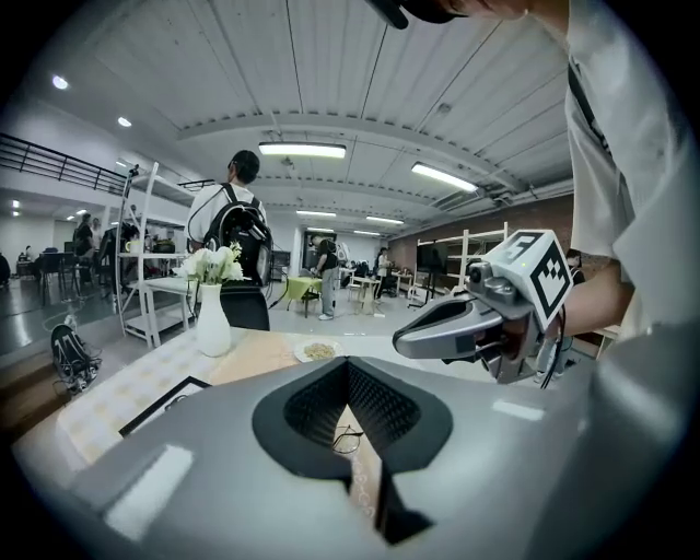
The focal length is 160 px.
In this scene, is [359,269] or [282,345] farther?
[359,269]

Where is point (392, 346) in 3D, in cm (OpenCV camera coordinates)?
(16.9, 25.6, 55.4)

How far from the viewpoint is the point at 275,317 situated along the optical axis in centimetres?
277.9

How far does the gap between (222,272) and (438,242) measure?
14.735 feet

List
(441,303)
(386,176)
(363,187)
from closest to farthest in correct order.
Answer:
(441,303), (386,176), (363,187)

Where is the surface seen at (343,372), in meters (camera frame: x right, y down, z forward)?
(-0.001, 0.063, 0.098)

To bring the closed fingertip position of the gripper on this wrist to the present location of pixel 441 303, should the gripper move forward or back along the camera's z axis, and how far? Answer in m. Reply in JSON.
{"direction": "forward", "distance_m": 0.066}

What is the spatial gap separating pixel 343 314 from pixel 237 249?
305.0 cm

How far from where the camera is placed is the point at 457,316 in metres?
0.14

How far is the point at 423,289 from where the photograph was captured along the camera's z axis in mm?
4117

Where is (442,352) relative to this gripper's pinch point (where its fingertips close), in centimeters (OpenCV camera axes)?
(7.9, 1.6, 1.7)

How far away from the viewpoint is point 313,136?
196.5 cm

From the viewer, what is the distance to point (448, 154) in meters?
1.81

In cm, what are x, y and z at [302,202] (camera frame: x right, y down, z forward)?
(-128.7, -219.5, 465.2)

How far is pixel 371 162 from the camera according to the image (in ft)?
8.62

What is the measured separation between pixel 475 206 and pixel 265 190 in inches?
207.82

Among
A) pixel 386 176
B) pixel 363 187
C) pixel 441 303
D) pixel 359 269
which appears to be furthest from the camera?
pixel 359 269

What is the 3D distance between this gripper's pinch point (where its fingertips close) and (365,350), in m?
0.46

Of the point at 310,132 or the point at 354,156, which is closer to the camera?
the point at 310,132

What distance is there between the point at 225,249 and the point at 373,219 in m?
4.98

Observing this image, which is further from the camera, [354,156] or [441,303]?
[354,156]

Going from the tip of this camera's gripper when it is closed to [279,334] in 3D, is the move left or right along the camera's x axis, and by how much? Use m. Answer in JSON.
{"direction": "left", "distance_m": 0.250}

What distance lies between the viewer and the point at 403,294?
16.587ft

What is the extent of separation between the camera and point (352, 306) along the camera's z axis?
382.9 cm

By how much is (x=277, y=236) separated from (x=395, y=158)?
3.99 m

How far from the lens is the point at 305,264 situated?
199.49 inches

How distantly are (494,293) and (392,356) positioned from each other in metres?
0.44
